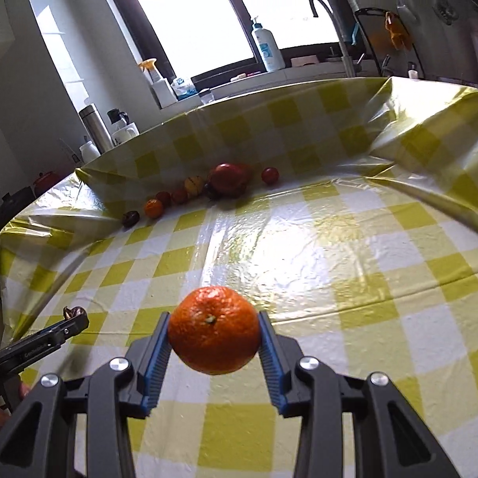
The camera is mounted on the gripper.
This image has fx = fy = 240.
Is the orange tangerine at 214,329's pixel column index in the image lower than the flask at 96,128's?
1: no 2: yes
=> 1
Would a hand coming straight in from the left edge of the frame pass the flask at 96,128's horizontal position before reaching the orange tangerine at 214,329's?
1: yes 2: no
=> 1
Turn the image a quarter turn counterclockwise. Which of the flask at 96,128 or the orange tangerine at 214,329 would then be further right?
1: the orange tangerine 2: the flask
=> 1
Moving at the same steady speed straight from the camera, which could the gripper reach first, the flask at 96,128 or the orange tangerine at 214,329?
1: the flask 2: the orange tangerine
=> 2
